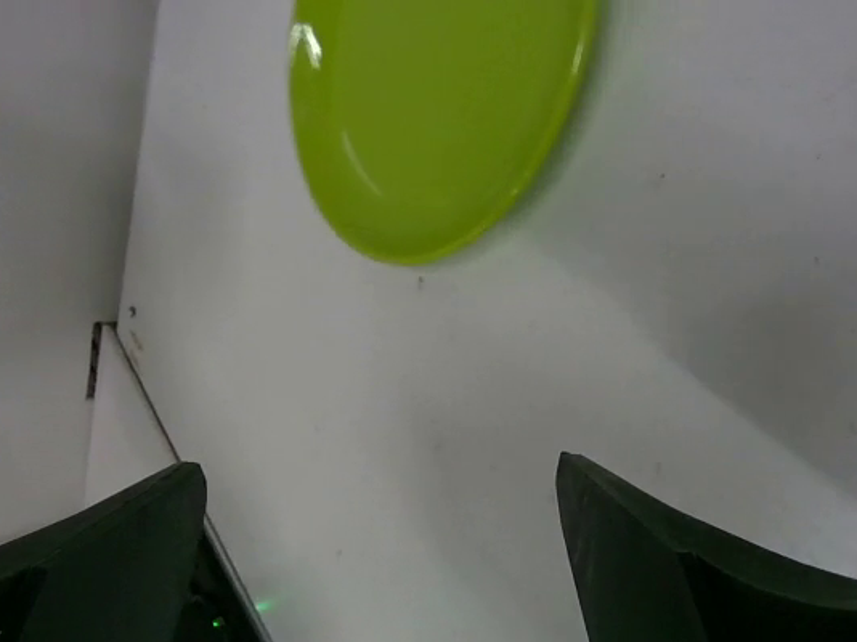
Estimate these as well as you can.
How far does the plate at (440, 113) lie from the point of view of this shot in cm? Somewhere near 20.8 cm.
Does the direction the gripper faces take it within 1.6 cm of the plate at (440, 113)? No.
